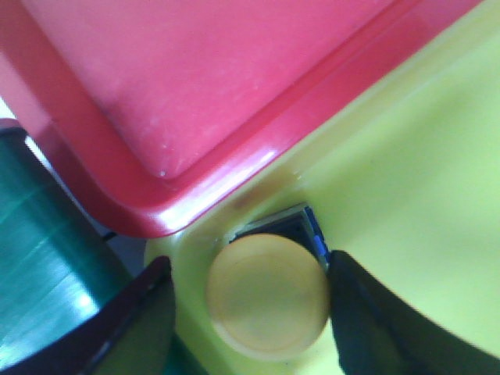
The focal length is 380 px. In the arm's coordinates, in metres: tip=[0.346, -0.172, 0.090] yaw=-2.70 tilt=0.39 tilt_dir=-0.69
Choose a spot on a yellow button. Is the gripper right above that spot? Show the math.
Yellow button: pixel (268, 301)
Going straight down, the gripper lands at: (257, 283)
Error right in the picture ≈ 0.004 m
Error up in the picture ≈ -0.004 m
Picture right, in the arm's axes = (cos(yaw), sin(yaw)) = (cos(-2.70), sin(-2.70)) = (-0.904, -0.427)
Picture up, in the arm's axes = (-sin(yaw), cos(yaw)) = (0.427, -0.904)
Move = error right * picture right + error up * picture up = 0.004 * (-0.904, -0.427) + (-0.004) * (0.427, -0.904) = (-0.005, 0.002) m
Target = tip + move = (0.346, -0.172) + (-0.005, 0.002) = (0.341, -0.170) m
Length of the move = sqrt((-0.005)^2 + 0.002^2) = 0.005 m
Lined up (within 0.02 m)? 0.005 < 0.02, so yes
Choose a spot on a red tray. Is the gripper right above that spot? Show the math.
Red tray: pixel (157, 103)
Going straight down, the gripper lands at: (257, 283)
Error right in the picture ≈ -0.061 m
Error up in the picture ≈ 0.071 m
Picture right, in the arm's axes = (cos(yaw), sin(yaw)) = (cos(-2.70), sin(-2.70)) = (-0.904, -0.427)
Picture up, in the arm's axes = (-sin(yaw), cos(yaw)) = (0.427, -0.904)
Move = error right * picture right + error up * picture up = -0.061 * (-0.904, -0.427) + 0.071 * (0.427, -0.904) = (0.085, -0.038) m
Target = tip + move = (0.346, -0.172) + (0.085, -0.038) = (0.431, -0.210) m
Length of the move = sqrt(0.085^2 + (-0.038)^2) = 0.093 m
Lined up (within 0.02 m)? 0.093 >= 0.02, so no
